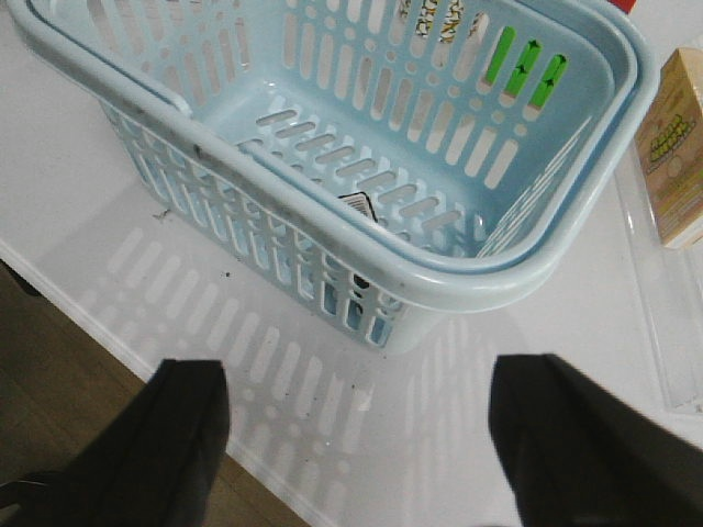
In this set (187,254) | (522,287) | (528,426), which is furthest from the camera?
(187,254)

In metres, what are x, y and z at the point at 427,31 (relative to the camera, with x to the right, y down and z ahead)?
(0.056, -0.154, 0.383)

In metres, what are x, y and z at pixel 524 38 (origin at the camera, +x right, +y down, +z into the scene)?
(0.112, -0.134, 0.345)

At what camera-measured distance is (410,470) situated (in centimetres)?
35.7

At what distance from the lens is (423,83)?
413 mm

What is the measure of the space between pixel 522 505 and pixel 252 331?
0.31m

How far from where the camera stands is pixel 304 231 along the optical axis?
23.3cm

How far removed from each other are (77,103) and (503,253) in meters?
0.41

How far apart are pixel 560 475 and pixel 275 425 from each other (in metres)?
0.30

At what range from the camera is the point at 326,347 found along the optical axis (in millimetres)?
391

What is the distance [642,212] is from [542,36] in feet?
0.74

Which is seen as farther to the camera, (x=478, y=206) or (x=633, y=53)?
(x=478, y=206)

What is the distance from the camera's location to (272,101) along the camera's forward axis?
494 mm

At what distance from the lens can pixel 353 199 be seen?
37.9cm

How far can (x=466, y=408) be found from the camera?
15.00 inches

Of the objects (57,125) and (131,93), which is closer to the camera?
(131,93)

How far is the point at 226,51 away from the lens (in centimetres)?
44.5

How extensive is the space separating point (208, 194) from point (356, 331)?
13.2cm

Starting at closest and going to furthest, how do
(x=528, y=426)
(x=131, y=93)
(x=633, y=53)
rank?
1. (x=528, y=426)
2. (x=131, y=93)
3. (x=633, y=53)

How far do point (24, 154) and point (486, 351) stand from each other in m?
0.40

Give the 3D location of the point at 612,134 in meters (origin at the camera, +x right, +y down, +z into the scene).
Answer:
(0.130, -0.057, 0.268)

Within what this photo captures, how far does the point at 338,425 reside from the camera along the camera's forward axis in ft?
1.20
